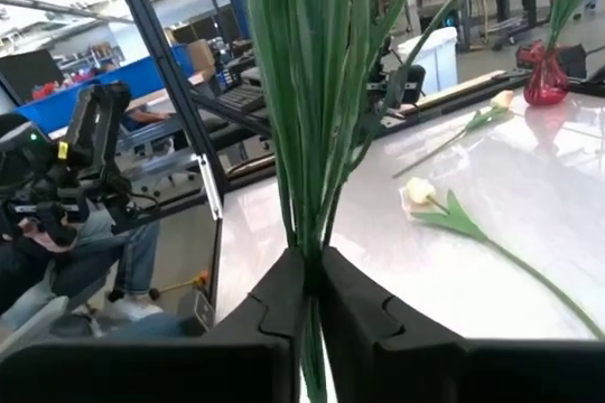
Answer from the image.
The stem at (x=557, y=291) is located 0.359 meters from the end effector's fingertips.
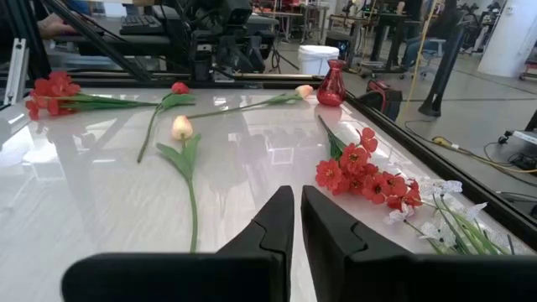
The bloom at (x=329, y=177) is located 0.240 meters from the end effector's fingertips.
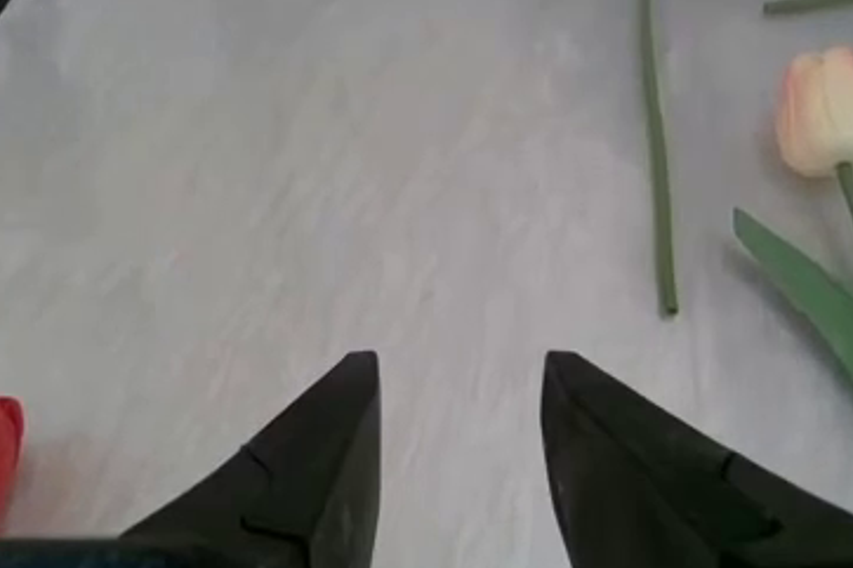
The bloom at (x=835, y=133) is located 0.201 meters from the end effector's fingertips.
